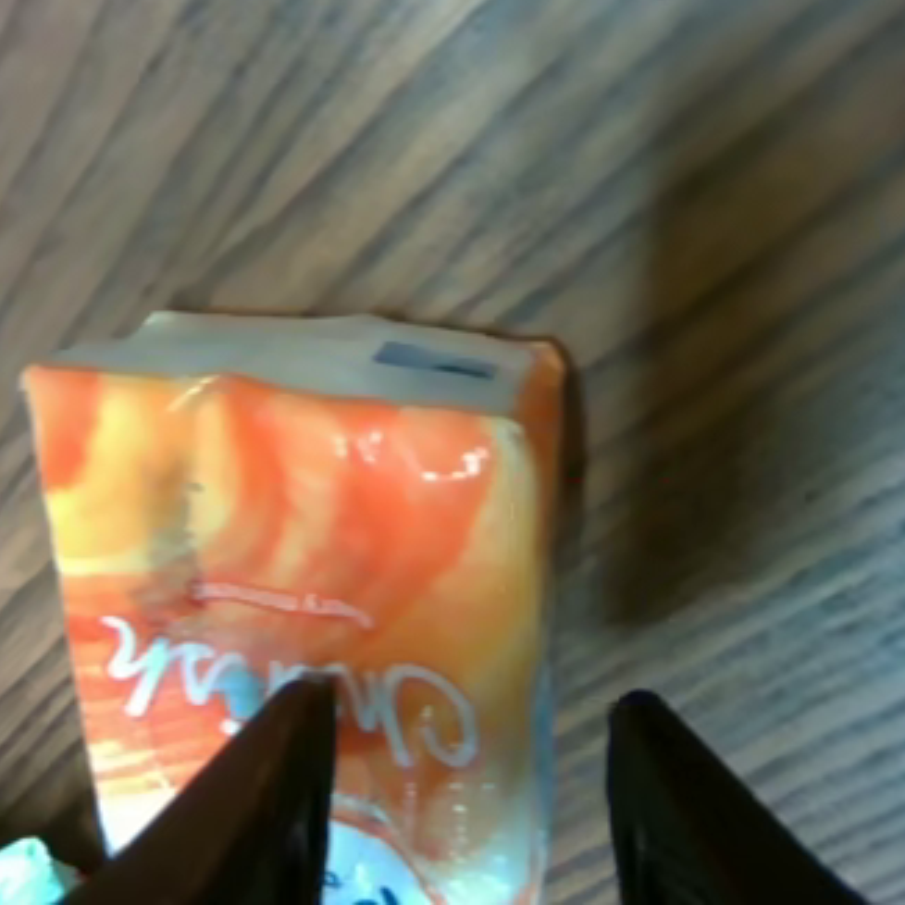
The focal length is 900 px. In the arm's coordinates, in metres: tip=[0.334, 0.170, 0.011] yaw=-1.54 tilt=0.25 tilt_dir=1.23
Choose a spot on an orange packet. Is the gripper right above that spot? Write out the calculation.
Orange packet: at (306, 545)
Where the gripper would land: (475, 732)
Error right in the image ~ -0.016 m
Error up in the image ~ 0.023 m
Image right, in the arm's axes = (cos(yaw), sin(yaw)) = (cos(-1.54), sin(-1.54)) = (0.031, -1.000)
Image up, in the arm's axes = (-sin(yaw), cos(yaw)) = (1.000, 0.031)
Move = error right * image right + error up * image up = -0.016 * (0.031, -1.000) + 0.023 * (1.000, 0.031) = (0.023, 0.017) m
New position = tip + move = (0.334, 0.170) + (0.023, 0.017) = (0.357, 0.187) m
Distance to move = sqrt(0.023**2 + 0.017**2) = 0.029 m
Lined up (within 0.02 m)? 0.029 >= 0.02, so no
